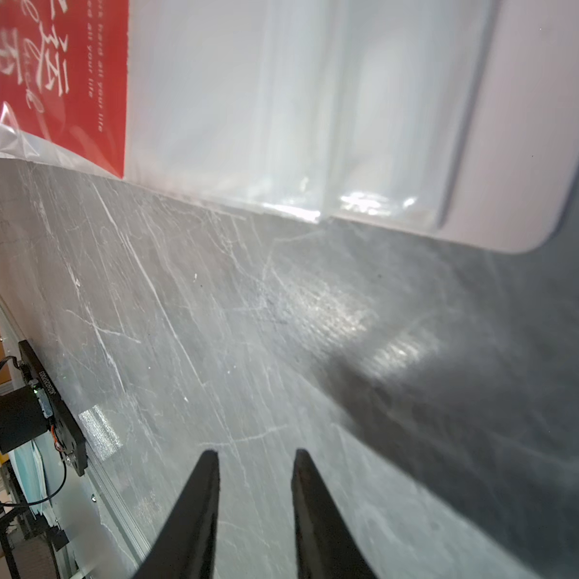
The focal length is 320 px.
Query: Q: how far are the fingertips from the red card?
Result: 182 mm
